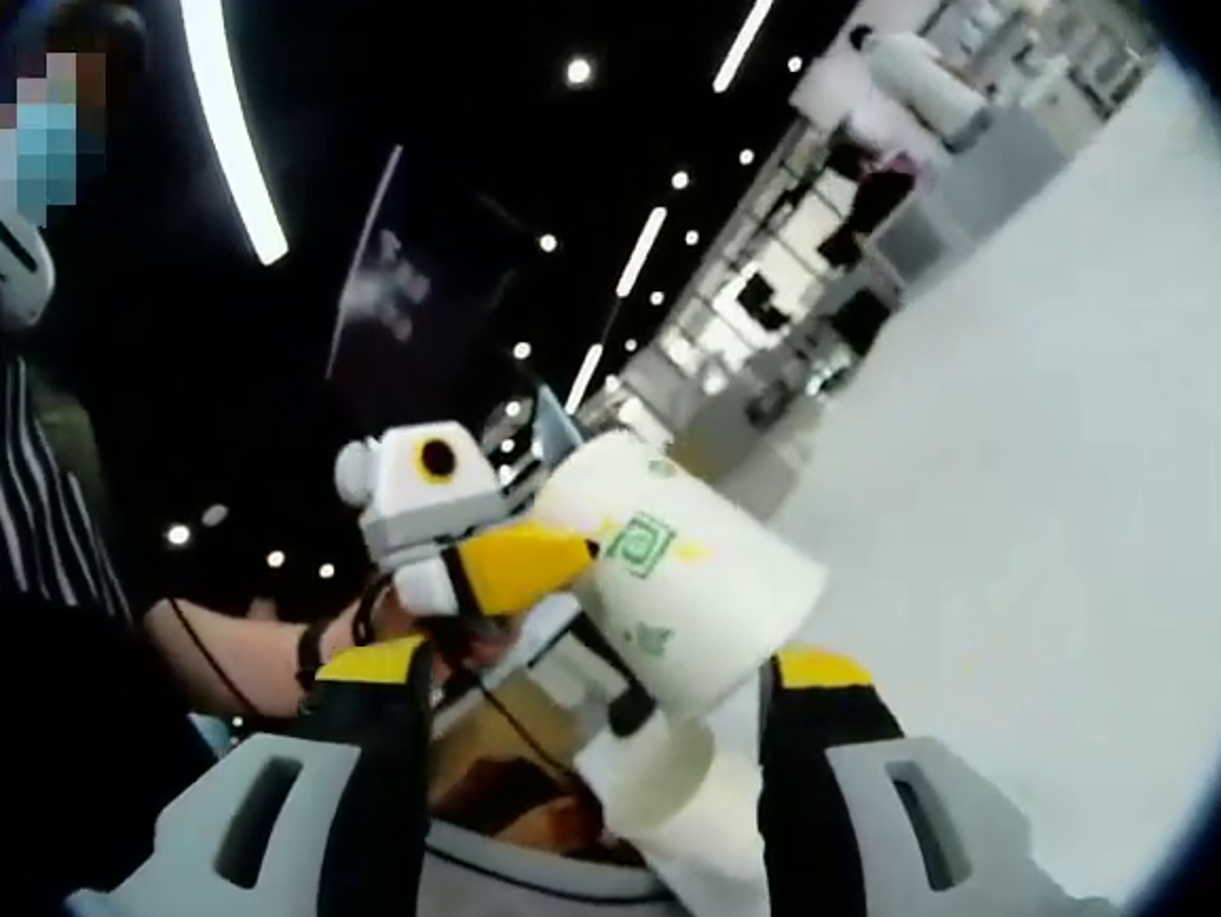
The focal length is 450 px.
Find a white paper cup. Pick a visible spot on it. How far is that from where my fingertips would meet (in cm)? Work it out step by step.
Where the fingertips would meet: pixel (628, 634), depth ≈ 12.8 cm
White paper cup: pixel (698, 592), depth ≈ 11.5 cm
Ahead = object depth - fingertip depth = 11.5 - 12.8 = -1.3 cm
Right of the fingertips ≈ 1.7 cm
Down from the fingertips ≈ -1.7 cm
Straight-line distance = √(ahead² + right² + down²) = √((-1.3)² + 1.7² + (-1.7)²) = 2.7 cm
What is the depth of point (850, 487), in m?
0.515
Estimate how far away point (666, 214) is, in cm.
422.6
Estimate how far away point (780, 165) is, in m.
4.485
